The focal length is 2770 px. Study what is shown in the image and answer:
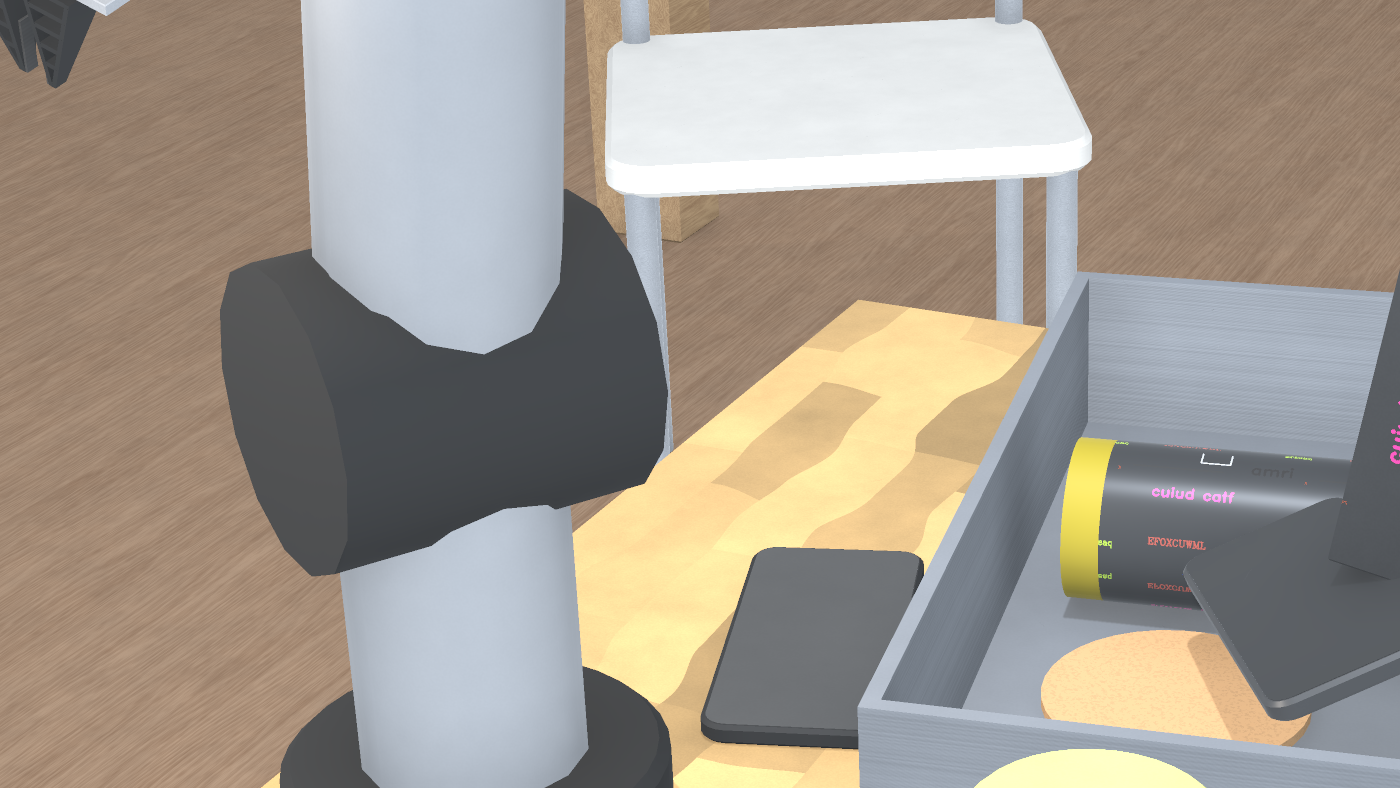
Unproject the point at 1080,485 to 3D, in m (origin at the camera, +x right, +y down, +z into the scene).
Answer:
(0.150, 0.036, 1.093)

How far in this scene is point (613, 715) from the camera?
39.25 inches

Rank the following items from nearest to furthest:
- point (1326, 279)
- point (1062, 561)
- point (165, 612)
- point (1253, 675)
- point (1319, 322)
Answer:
point (1253, 675), point (1062, 561), point (1319, 322), point (165, 612), point (1326, 279)

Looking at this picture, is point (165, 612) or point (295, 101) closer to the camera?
point (165, 612)

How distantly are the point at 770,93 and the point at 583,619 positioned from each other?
61.21 inches

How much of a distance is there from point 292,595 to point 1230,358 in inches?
64.36

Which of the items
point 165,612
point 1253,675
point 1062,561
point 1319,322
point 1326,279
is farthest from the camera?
point 1326,279

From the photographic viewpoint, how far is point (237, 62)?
4.432 m

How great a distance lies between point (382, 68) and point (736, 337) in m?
2.470

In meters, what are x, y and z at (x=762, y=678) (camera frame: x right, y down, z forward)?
(0.024, 0.110, 1.070)

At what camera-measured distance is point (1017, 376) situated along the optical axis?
1.343 m

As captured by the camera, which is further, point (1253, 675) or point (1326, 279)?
point (1326, 279)

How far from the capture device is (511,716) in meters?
0.936

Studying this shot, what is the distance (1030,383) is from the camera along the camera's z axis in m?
1.150

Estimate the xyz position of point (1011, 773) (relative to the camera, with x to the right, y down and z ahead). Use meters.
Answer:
(0.088, 0.108, 0.786)

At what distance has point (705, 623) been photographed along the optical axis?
3.707 feet

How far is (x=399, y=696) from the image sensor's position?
93.4cm

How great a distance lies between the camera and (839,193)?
3.732 meters

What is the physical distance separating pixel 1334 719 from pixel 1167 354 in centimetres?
26.7

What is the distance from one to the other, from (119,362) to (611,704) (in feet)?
7.883

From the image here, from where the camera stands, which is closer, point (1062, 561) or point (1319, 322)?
point (1062, 561)

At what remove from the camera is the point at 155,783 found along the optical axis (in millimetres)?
2426

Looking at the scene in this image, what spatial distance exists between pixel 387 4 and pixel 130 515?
2.185 metres
